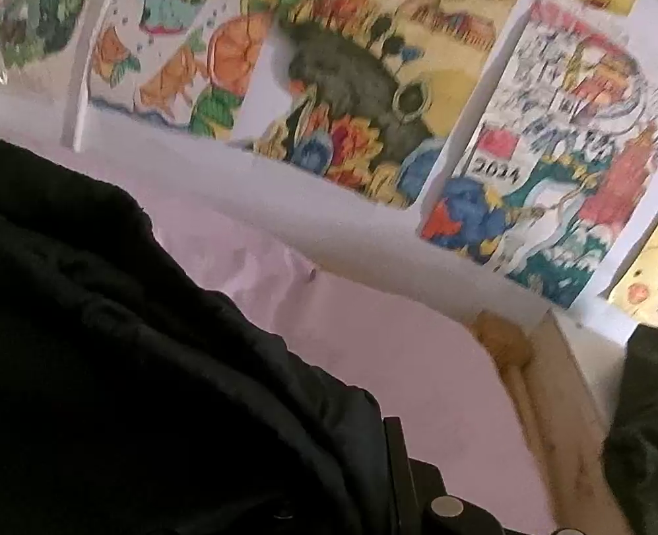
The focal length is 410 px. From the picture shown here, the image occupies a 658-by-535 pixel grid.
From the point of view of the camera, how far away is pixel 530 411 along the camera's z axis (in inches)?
16.57

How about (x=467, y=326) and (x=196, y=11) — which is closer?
(x=196, y=11)

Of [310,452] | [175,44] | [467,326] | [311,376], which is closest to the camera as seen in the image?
[310,452]

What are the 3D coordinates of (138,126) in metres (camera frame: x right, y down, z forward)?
(-0.281, -0.214, 0.527)

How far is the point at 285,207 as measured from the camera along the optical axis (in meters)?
0.551

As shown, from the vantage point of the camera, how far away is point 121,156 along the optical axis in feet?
1.811

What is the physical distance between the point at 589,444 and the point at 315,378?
35.4 cm

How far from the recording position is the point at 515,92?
0.428 meters

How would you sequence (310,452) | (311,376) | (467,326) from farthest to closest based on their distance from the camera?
(467,326) > (311,376) > (310,452)

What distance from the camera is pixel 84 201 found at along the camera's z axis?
0.112 m

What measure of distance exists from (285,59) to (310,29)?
4.9 centimetres

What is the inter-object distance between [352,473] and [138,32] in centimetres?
60.5

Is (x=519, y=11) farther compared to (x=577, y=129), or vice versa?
(x=577, y=129)

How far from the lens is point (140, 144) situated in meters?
0.540

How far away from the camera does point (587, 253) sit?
49.3cm

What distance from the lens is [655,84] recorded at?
1.211 feet

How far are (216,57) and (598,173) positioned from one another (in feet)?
1.714

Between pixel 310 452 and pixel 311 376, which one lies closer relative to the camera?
pixel 310 452

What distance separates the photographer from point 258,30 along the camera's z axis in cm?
45.0

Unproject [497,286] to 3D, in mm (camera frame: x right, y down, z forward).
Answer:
(240, 24, 543)

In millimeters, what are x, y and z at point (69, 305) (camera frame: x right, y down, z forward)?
(-72, 8, 95)

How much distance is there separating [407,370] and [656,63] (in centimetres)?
52.3
